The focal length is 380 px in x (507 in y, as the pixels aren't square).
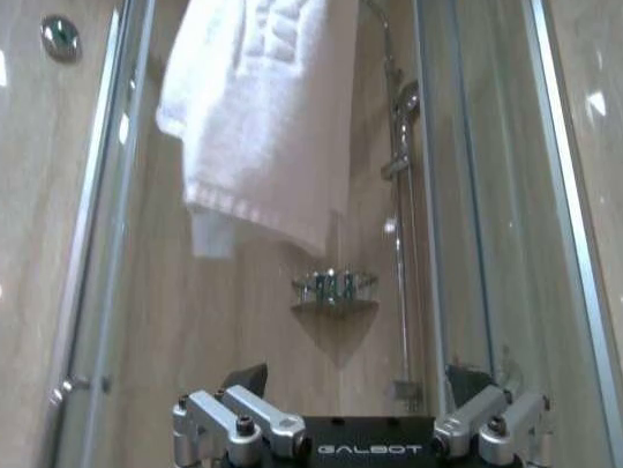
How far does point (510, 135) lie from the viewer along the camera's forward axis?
825mm

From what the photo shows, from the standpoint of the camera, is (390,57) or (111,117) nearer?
(111,117)

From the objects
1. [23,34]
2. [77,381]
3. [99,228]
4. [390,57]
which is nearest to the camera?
[77,381]

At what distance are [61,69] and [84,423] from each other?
0.853m

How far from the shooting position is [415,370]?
102.5 centimetres

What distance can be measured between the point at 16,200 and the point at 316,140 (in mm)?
928

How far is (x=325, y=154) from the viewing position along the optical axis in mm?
417

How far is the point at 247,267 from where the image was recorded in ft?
4.120

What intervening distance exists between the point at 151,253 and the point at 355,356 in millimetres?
695

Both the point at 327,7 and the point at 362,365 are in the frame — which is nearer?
the point at 327,7

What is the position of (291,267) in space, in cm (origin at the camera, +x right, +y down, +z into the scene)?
(-7.3, 9.0, 134.3)

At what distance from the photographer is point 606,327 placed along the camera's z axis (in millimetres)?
633

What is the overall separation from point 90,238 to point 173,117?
1.046ft

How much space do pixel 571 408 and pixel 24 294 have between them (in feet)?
3.988

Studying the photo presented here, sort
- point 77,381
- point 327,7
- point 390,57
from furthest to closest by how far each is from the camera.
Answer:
point 390,57 → point 77,381 → point 327,7

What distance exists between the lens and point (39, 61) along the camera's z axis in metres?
1.080

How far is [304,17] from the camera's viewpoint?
0.426m

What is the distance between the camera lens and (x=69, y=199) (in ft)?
3.397

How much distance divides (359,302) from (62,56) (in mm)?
1031

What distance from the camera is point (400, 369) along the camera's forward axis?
1.091 meters

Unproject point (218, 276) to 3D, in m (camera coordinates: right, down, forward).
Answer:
(-0.293, 0.102, 1.199)

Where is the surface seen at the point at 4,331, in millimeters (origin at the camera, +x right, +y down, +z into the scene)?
(-704, 168, 900)

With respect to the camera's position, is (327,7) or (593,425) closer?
(327,7)
